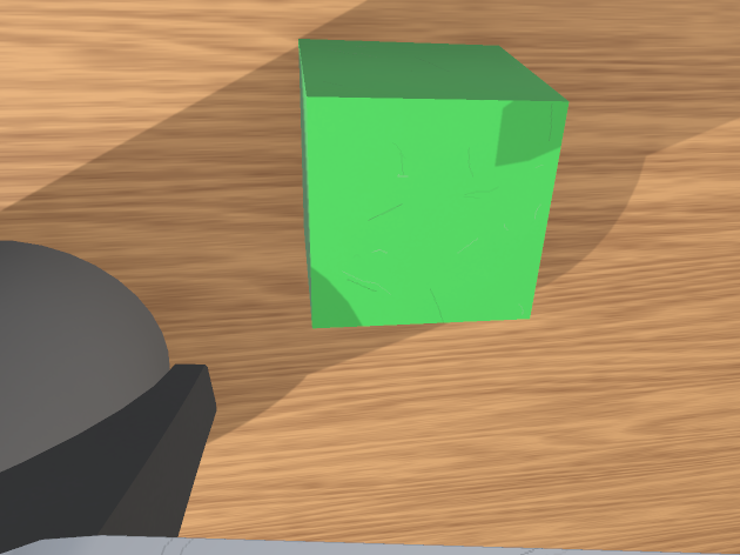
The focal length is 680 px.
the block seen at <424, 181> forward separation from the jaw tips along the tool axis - 4.4 cm.
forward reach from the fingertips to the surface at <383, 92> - 4.7 cm.
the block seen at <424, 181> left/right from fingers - 1.3 cm to the left.
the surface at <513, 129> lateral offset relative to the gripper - 0.4 cm to the right.
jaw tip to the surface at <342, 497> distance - 15.9 cm.
